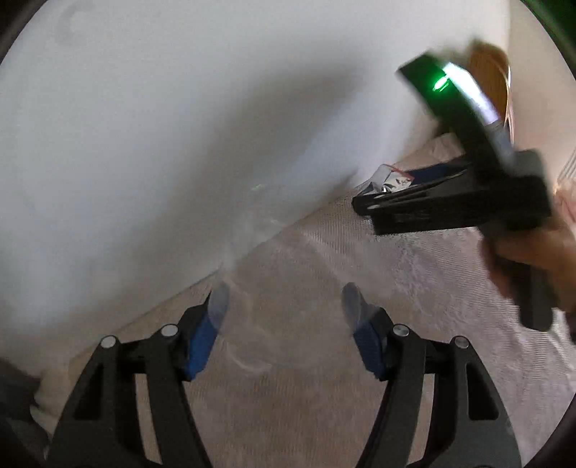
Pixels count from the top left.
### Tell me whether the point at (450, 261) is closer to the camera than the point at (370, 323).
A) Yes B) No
B)

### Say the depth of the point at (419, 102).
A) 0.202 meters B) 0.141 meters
A)

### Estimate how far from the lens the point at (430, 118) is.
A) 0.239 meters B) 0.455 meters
A)

